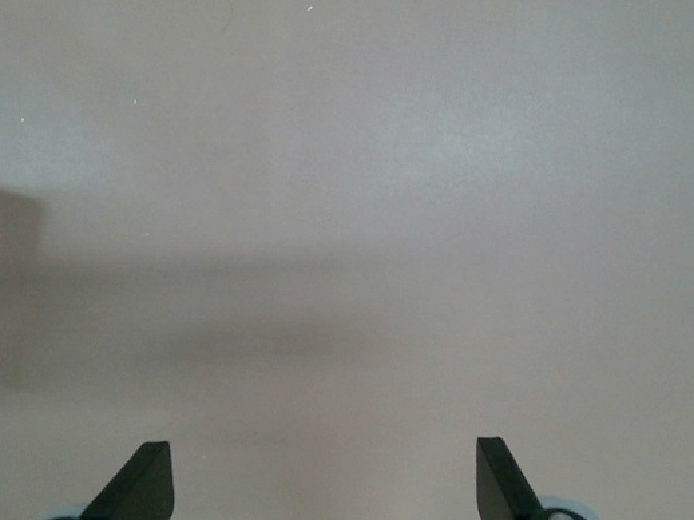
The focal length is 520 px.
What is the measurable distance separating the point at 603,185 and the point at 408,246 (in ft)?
0.775

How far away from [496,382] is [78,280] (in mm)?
533

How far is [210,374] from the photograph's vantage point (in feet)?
2.144

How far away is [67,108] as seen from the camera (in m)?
0.615

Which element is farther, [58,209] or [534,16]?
[58,209]

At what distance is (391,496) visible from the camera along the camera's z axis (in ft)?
2.172

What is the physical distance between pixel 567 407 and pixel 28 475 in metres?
0.705

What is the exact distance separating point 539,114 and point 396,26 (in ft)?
0.625

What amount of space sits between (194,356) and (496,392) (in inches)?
14.89

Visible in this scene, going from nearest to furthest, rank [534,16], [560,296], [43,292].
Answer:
[534,16] < [560,296] < [43,292]

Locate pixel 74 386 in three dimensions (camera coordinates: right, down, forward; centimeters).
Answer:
(-35.0, 16.3, 66.8)

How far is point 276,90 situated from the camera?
23.51 inches

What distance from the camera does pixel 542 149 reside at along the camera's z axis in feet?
1.928

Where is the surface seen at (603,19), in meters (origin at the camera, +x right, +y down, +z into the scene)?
(0.285, -0.267, 0.563)

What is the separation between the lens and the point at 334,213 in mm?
613

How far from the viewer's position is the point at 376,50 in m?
0.584

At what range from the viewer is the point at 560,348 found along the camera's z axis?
2.031 ft

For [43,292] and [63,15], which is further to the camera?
[43,292]

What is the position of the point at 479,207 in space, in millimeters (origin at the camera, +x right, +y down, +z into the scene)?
(155, -61, 602)

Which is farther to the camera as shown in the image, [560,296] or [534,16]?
[560,296]

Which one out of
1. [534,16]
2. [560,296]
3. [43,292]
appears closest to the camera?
[534,16]

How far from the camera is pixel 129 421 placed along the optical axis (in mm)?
670

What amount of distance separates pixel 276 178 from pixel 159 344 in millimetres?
255
